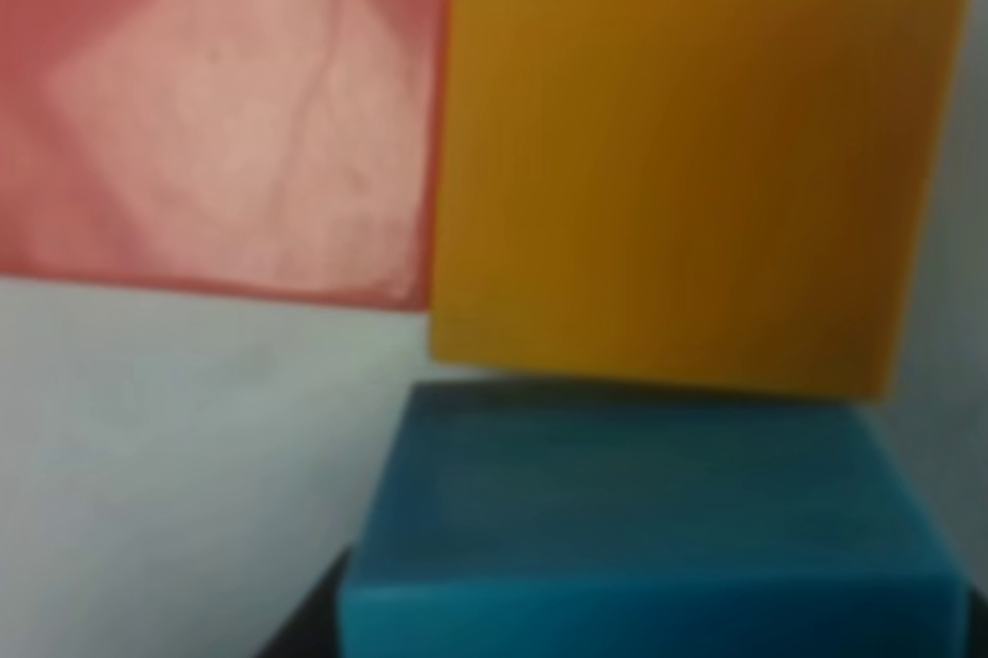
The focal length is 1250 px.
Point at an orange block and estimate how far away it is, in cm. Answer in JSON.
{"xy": [694, 92], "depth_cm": 10.6}
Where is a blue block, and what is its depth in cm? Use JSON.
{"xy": [606, 583], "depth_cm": 9.1}
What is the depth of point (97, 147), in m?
0.109
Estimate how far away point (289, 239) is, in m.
0.111
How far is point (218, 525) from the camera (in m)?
0.146
